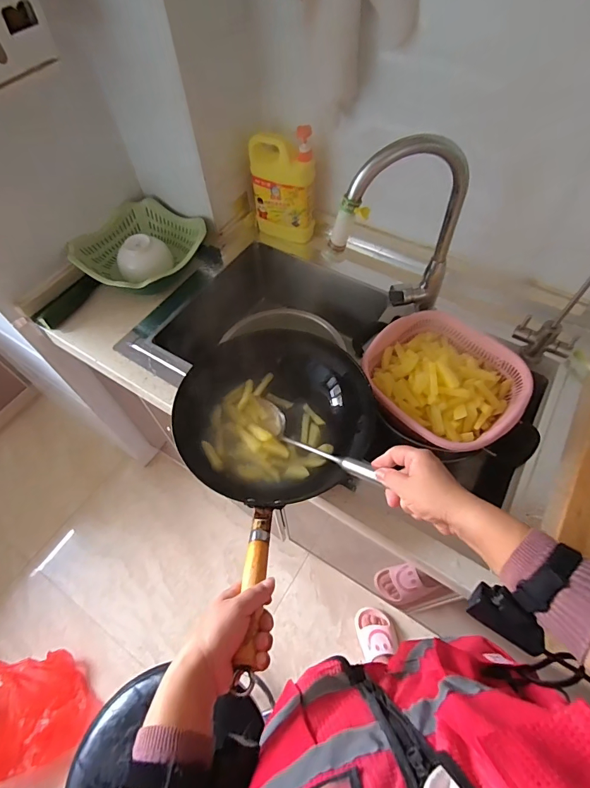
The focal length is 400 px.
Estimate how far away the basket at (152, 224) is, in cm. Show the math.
Endpoints: (103, 284), (200, 217)
Real span: about 26.7 cm
Span in pixels = sqrt((200 - 103)^2 + (284 - 217)^2) = 118 px
Distance from the camera = focal length * real span / span in pixels = 400 * 26.7 / 118 = 90.5 cm
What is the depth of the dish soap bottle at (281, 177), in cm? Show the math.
Endpoints: (279, 134), (291, 243)
Real span: about 24.6 cm
Span in pixels = sqrt((291 - 279)^2 + (243 - 134)^2) = 110 px
Distance from the camera = focal length * real span / span in pixels = 400 * 24.6 / 110 = 89.5 cm
